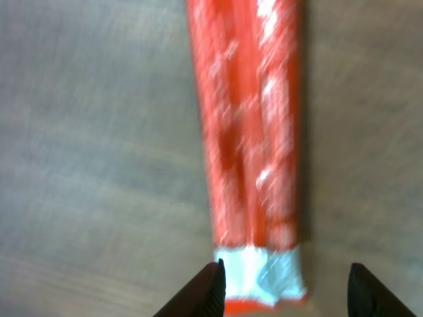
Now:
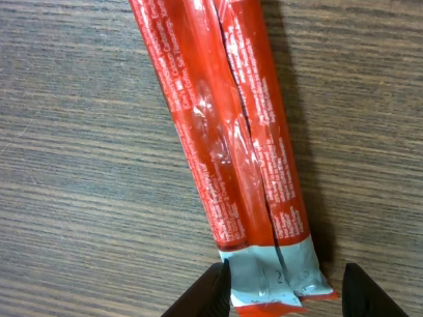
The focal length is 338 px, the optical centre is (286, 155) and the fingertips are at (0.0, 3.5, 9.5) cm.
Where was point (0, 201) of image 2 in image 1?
[11, 181]
